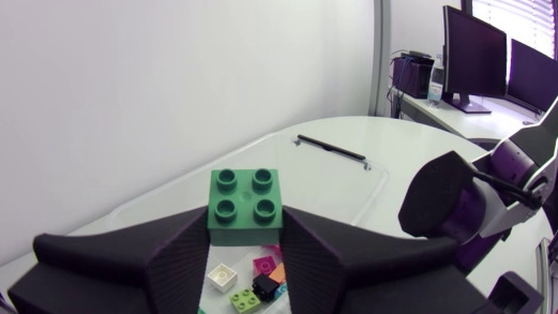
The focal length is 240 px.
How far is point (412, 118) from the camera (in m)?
1.169
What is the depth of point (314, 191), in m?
0.353
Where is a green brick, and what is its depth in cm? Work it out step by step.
Position in the image: (244, 207)
Endpoints: (245, 169), (245, 245)
Size in the image = 245 - 169 = 76 px
True size ≈ 3.5 cm
Depth = focal length × true size / size in the image = 240 × 3.5 / 76 = 11.1 cm
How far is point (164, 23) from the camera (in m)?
0.460
